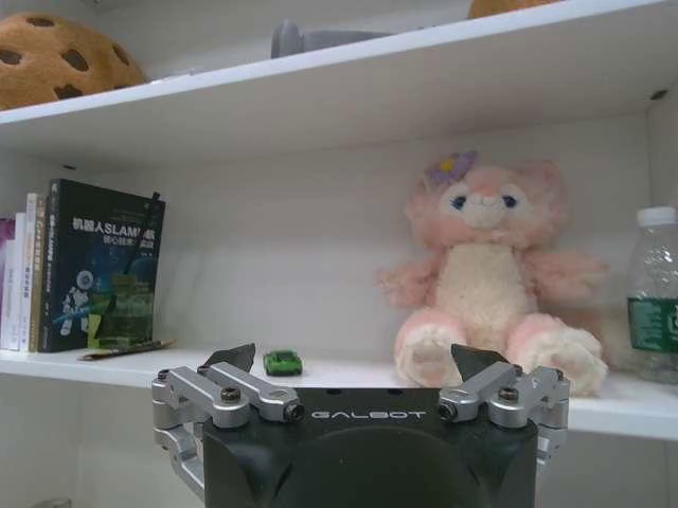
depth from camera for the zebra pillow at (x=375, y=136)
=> No zebra pillow in view, so I can't say.
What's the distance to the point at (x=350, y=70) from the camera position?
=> Roughly 0.433 m
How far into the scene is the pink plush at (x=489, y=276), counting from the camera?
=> Roughly 0.454 m
